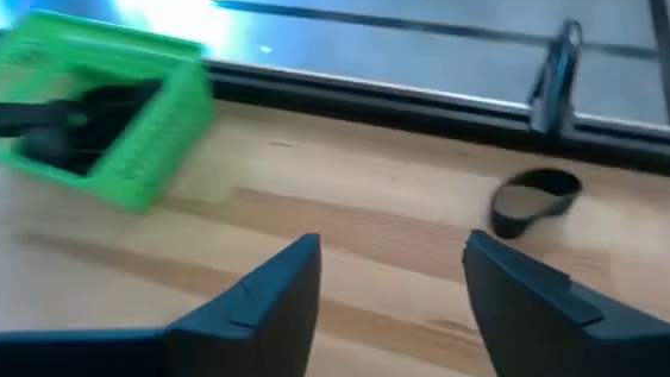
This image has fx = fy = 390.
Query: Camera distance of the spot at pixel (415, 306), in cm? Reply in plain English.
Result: From the viewpoint of this photo, the spot at pixel (415, 306) is 20.3 cm away.
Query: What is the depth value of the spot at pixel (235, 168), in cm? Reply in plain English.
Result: Looking through the camera, the spot at pixel (235, 168) is about 26.7 cm away.
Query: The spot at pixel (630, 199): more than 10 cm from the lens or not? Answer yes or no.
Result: Yes
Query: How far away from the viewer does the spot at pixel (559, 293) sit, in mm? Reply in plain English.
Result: From where the picture was taken, the spot at pixel (559, 293) is about 67 mm away.
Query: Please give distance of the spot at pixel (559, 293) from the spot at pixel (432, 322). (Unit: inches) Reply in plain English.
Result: In the real scene, the spot at pixel (559, 293) and the spot at pixel (432, 322) are separated by 5.5 in, point to point.
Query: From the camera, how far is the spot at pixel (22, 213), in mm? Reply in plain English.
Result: From where the picture was taken, the spot at pixel (22, 213) is about 267 mm away.
